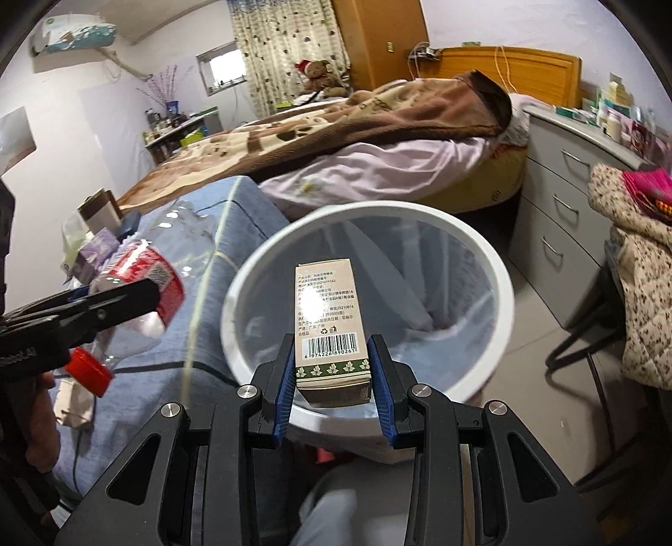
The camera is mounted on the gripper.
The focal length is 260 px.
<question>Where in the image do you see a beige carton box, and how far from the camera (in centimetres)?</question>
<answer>(326, 319), 11.5 cm</answer>
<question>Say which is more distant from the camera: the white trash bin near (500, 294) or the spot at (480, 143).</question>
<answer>the spot at (480, 143)</answer>
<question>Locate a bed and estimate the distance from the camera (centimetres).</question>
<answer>(357, 139), 60.0 cm</answer>
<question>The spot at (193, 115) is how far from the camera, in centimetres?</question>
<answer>208.3 cm</answer>
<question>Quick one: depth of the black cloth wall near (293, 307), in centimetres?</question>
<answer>I don't see the black cloth wall anywhere in the frame.</answer>
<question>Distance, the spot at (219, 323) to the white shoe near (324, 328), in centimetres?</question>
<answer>I can't answer that: there isn't a white shoe in the photo.</answer>
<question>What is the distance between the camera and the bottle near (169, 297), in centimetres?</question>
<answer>13.5 cm</answer>
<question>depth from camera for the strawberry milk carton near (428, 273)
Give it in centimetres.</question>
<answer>I can't answer that: there isn't a strawberry milk carton in the photo.</answer>
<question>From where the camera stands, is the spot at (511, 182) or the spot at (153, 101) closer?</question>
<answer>the spot at (511, 182)</answer>
